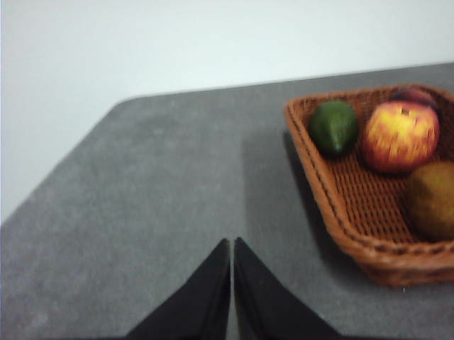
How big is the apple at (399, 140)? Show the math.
True span ≈ 7.5 cm
Edge pixels: (398, 172), (402, 100)
Span in the image = sqrt((402 - 398)^2 + (172 - 100)^2) = 72 px
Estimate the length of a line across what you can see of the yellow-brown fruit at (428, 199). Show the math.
True span ≈ 5.9 cm
Edge pixels: (428, 163), (428, 236)
Span in the image = 236 - 163 = 73 px
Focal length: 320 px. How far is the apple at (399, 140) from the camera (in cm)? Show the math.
Distance = focal length * true span / span in the image = 320 * 7.5 / 72 = 33.3 cm
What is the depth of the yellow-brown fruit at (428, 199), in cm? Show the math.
Distance = focal length * true span / span in the image = 320 * 5.9 / 73 = 25.9 cm
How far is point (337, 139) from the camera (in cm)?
35.5
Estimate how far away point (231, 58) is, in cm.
68.0
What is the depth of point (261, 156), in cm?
42.8
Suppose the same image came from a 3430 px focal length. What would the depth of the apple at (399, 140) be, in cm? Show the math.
Distance = focal length * true span / span in the image = 3430 * 7.5 / 72 = 357.3 cm
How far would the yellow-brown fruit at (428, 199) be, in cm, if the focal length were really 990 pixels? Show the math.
Distance = focal length * true span / span in the image = 990 * 5.9 / 73 = 80.0 cm
